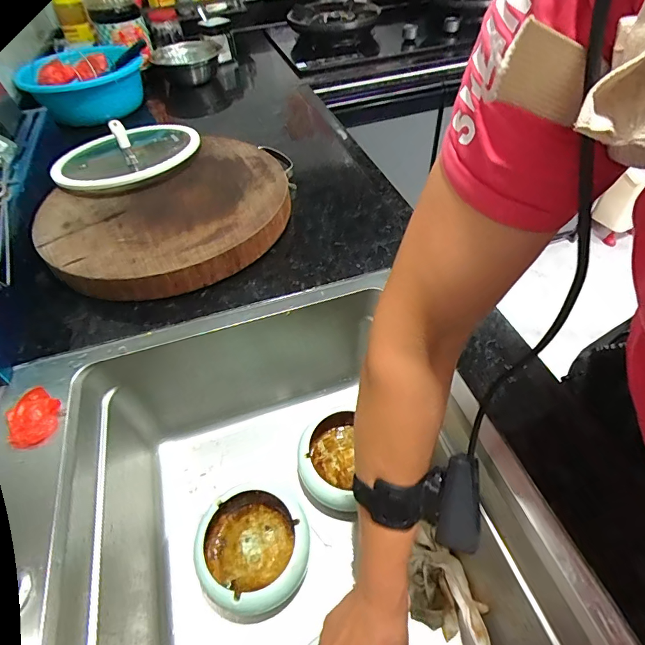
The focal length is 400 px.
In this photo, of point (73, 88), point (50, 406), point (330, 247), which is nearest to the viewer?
point (50, 406)

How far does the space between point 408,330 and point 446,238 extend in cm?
7.0

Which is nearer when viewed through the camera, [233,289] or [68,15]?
[233,289]

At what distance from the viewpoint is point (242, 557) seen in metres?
0.475

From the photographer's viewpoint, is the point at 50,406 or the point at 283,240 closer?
the point at 50,406

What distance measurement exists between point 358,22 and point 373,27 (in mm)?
49

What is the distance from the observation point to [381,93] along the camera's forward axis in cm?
105.7

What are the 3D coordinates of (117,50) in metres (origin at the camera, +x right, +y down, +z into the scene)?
(-0.482, -0.640, 0.941)

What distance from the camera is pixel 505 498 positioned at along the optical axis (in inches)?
13.62

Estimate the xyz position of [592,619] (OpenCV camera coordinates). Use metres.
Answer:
(0.187, 0.205, 0.280)

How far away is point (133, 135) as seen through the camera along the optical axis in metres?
0.707

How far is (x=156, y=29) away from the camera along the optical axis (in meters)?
1.122

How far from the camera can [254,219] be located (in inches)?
20.87

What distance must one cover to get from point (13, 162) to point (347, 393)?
615 millimetres

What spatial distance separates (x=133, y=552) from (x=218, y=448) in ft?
0.567

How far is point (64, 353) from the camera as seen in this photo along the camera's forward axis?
45.3 cm

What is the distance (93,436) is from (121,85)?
0.777 metres

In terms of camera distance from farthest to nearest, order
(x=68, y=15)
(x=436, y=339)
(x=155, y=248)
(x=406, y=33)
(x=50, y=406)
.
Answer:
1. (x=406, y=33)
2. (x=68, y=15)
3. (x=155, y=248)
4. (x=50, y=406)
5. (x=436, y=339)

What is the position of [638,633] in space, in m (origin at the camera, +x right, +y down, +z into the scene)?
(0.211, 0.207, 0.271)

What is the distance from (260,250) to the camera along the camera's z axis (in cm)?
53.4

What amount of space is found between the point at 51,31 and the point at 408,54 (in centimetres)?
96.9

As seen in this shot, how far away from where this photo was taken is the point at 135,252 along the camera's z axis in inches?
19.68

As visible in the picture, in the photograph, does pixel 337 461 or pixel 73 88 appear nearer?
pixel 337 461
